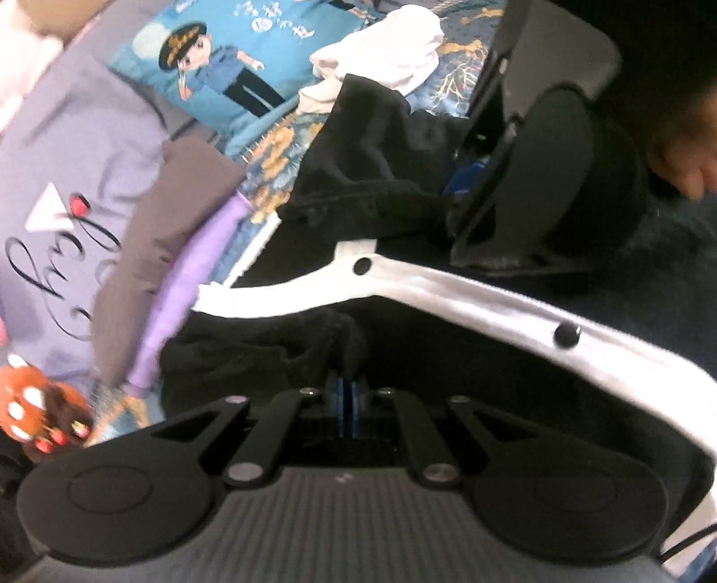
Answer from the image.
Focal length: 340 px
- Compute the norm of the vector from pixel (284, 442) to pixel (212, 562). Use metres. Leave out the unit.
= 0.039
- How far is pixel (427, 491) away from pixel (317, 474)? Use metres. Leave out the unit.
= 0.022
- What distance separates pixel (212, 562) from the camera? Use metres. Leave out the unit.
= 0.035
- From the camera's point of view, is pixel (486, 439) or pixel (198, 529) farther away?
= pixel (486, 439)
- For this image, determine the depth of pixel (427, 491). Use metres. Leave out the unit.
= 0.053
- what depth is pixel (265, 488) at
Use metres. Leave out the unit.
= 0.055
